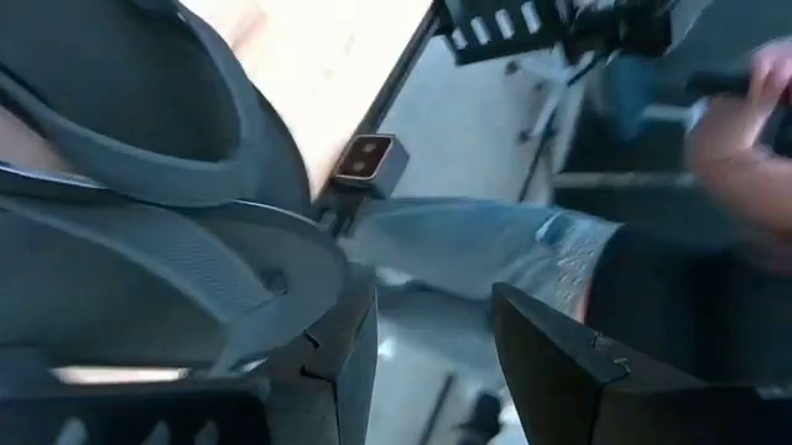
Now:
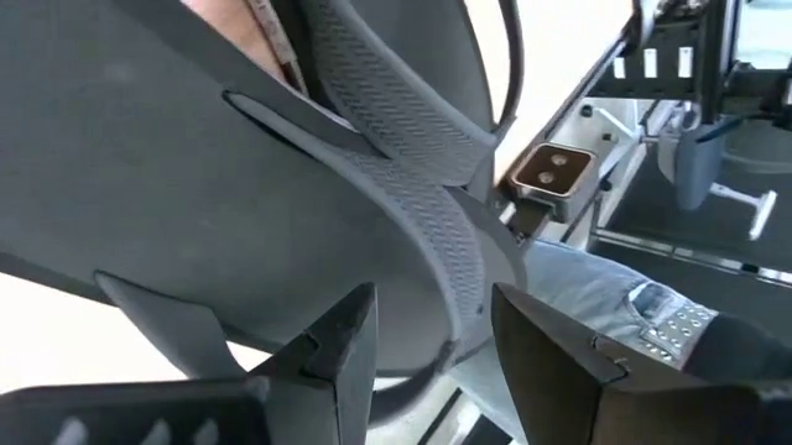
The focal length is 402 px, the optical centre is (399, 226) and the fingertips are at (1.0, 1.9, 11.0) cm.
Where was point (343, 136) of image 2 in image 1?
[84, 194]
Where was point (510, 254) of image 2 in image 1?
[321, 240]
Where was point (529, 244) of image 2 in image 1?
[356, 225]
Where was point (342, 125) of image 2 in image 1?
[82, 185]
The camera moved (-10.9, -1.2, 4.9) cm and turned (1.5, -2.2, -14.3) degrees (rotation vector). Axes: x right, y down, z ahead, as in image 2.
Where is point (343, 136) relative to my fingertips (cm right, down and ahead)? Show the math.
Match in image 1: (84, 194)
Lens distortion: small
Corrected for the turn = (84, 194) rotated by (-1.5, 2.2, 14.3) degrees = (125, 133)
Parallax in x = 125 - 343 = -218 px
Pixels from centre = 125 - 399 = -274 px
Depth = (focal length · move right - pixels from centre · move ahead) / parallax = (402 · (-10.9) - (-274) · 4.9) / (-218) = (-4381.8 - (-1342.6)) / (-218) = -3039.2 / (-218) = 13.9 cm
Right of the camera = (x - centre x) · depth / focal length = (343 - 399) · 13.9 / 402 = -1.9 cm
Down from the camera = (y - centre y) · depth / focal length = (136 - 226) · 13.9 / 402 = -3.1 cm
Offset = (right, down, depth) - fingertips = (-1.9, -3.1, 13.9) - (1.0, 1.9, 11.0) = (-2.9, -5.0, 2.9) cm
Is that point where the fingertips would close? no
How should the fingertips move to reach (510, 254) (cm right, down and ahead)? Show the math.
Match in image 1: (321, 240)
Lens distortion: small
Corrected for the turn = (321, 240) rotated by (-1.5, 2.2, 14.3) degrees = (334, 233)
Parallax in x = 334 - 510 = -176 px
Pixels from centre = 334 - 399 = -65 px
Depth = (focal length · move right - pixels from centre · move ahead) / parallax = (402 · (-10.9) - (-65) · 4.9) / (-176) = (-4381.8 - (-318.5)) / (-176) = -4063.3 / (-176) = 23.1 cm
Right of the camera = (x - centre x) · depth / focal length = (510 - 399) · 23.1 / 402 = 6.4 cm
Down from the camera = (y - centre y) · depth / focal length = (254 - 226) · 23.1 / 402 = 1.6 cm
Offset = (right, down, depth) - fingertips = (6.4, 1.6, 23.1) - (1.0, 1.9, 11.0) = (5.4, -0.3, 12.1) cm
Is that point where the fingertips would close? no
